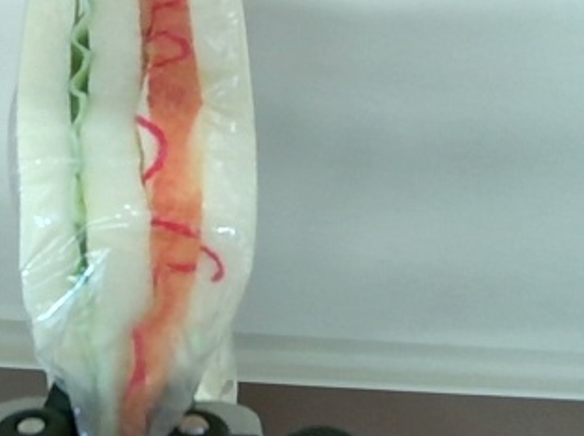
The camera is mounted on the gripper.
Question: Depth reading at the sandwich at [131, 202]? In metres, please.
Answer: 0.116 metres

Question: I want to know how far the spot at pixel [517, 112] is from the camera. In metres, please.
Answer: 0.305 metres

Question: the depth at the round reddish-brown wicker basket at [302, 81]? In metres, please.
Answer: I can't tell, because I don't see any round reddish-brown wicker basket.

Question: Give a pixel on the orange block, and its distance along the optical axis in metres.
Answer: I can't spot any orange block.

